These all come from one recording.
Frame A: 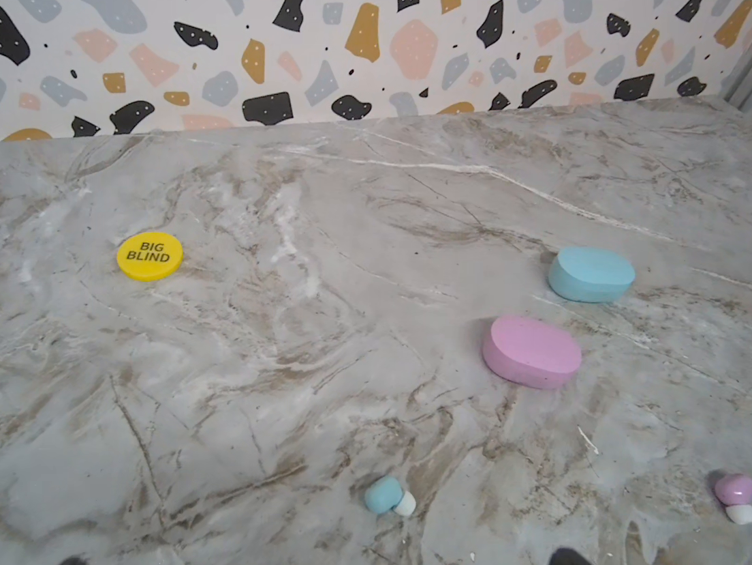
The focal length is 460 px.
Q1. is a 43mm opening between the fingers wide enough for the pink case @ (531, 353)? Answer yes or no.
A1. no

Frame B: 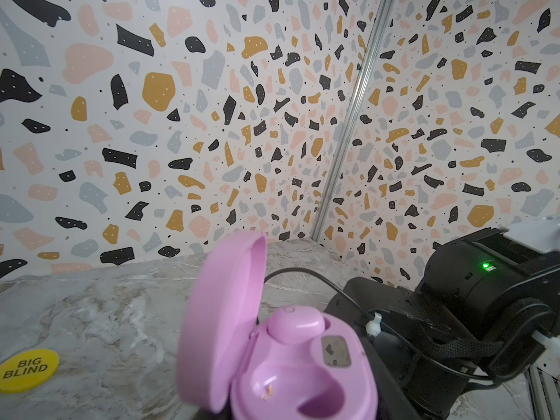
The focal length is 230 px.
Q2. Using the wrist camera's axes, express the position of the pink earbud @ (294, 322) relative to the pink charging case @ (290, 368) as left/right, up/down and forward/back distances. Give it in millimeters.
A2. 1 to the right, 8 up, 12 forward

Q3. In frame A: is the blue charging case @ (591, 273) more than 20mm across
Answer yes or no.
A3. yes

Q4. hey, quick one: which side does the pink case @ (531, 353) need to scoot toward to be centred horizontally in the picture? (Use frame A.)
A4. left

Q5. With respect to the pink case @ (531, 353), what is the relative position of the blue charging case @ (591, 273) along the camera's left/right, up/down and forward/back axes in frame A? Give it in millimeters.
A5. 71 to the right, 54 up, 53 forward

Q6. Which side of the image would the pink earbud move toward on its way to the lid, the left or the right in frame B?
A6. left

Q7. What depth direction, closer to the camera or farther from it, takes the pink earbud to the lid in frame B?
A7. closer

